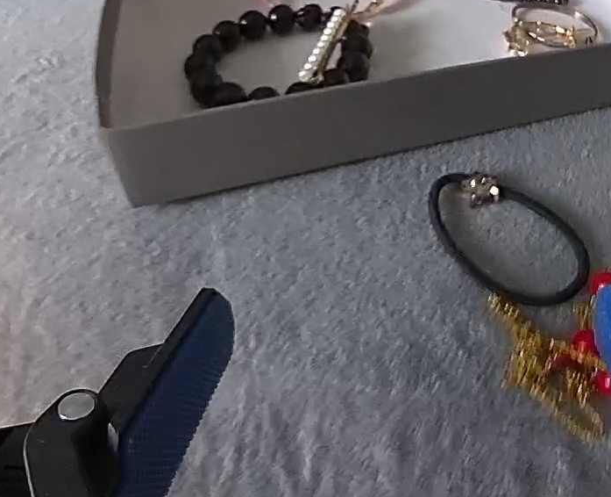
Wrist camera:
[request] Range to pixel x=117, y=208? Measure in millimetres. Roughly is fine. Digits only.
[reply] 188
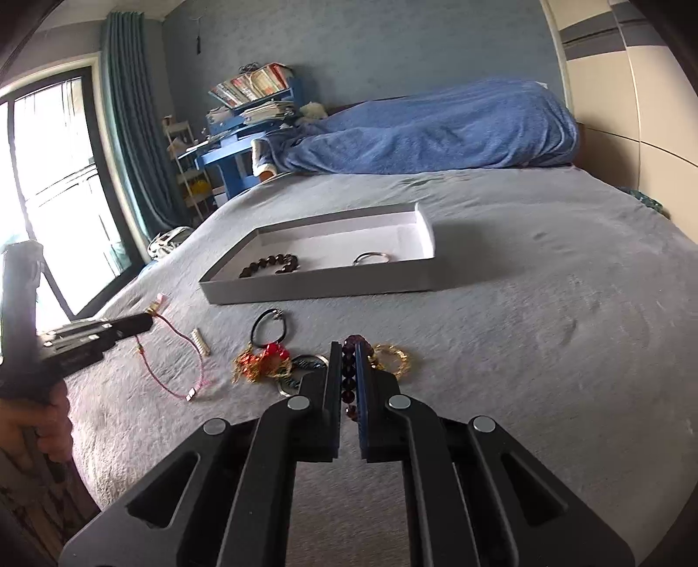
[request] Range to pixel x=383, y=200? Measure in millimetres. Roughly is fine. Digits only.
[reply] 576
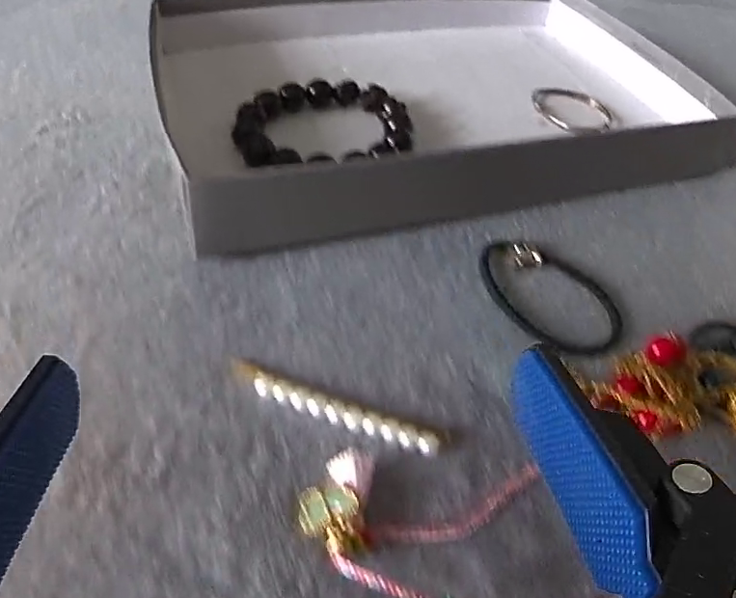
[request] Range to pixel x=570, y=123? Measure in millimetres. Roughly is fine. Digits only.
[reply] 303
